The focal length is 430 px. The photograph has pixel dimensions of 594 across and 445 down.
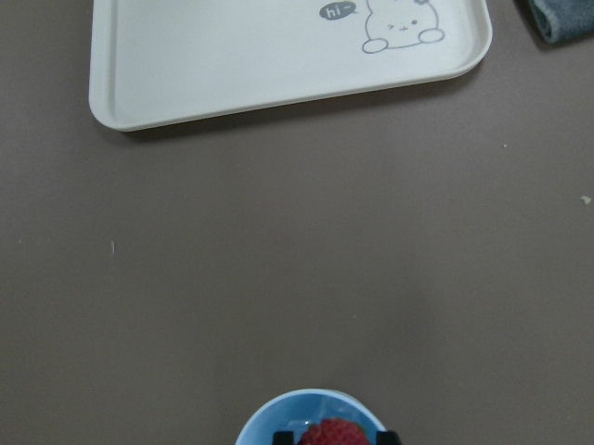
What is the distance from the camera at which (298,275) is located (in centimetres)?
29.2

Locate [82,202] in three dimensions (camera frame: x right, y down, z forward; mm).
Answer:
(-168, -14, 334)

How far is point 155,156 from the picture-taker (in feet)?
1.093

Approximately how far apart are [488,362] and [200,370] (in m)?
0.184

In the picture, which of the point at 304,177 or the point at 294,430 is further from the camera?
the point at 304,177

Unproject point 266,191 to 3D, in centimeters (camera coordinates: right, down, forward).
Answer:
(-2.3, -2.2, 31.0)

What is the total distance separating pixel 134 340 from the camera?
0.300 meters

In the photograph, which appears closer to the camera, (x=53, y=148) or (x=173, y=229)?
(x=173, y=229)

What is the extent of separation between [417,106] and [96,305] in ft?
0.892

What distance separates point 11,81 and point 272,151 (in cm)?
25.2

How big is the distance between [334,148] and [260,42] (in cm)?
11.1

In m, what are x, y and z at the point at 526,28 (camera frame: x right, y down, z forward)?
(0.164, -0.139, 0.307)

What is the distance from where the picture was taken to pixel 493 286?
269 mm

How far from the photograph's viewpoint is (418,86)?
0.310 m

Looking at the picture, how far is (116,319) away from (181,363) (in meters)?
0.059

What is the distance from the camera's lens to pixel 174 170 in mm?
327

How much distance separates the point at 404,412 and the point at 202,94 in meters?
0.269

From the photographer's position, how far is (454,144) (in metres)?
0.295

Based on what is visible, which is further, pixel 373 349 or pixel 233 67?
pixel 233 67

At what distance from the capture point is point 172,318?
299 mm

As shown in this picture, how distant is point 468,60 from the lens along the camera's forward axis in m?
0.302

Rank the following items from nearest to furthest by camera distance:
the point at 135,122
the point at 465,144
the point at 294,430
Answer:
the point at 294,430 < the point at 465,144 < the point at 135,122

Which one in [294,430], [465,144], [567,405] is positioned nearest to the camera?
[294,430]
